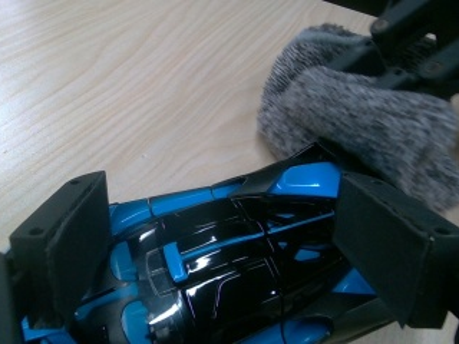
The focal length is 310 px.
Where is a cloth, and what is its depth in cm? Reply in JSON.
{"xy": [362, 122], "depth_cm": 12.1}
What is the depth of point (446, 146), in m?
0.111
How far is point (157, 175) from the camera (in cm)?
15.3
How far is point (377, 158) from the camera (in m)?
0.118
